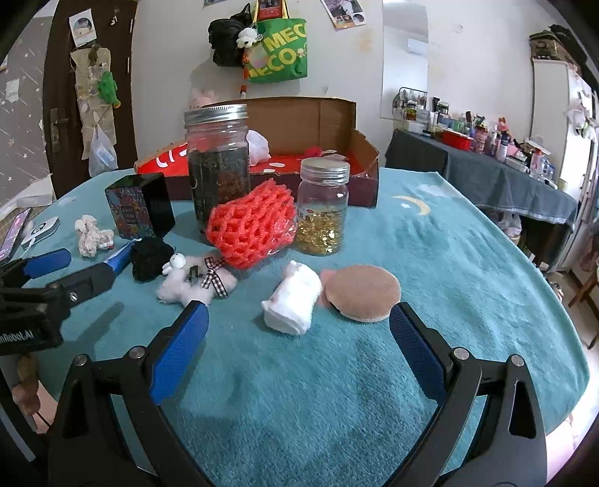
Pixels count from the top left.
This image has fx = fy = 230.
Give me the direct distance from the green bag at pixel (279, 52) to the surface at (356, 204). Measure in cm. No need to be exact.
Around 108 centimeters, point to point.
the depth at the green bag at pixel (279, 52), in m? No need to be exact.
Depth: 0.88 meters.
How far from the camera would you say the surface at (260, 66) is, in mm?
It's about 938 millimeters away.
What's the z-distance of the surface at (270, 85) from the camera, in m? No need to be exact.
It's 1.14 meters away.
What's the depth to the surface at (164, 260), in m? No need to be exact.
0.17 meters.
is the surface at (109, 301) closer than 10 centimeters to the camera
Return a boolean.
false
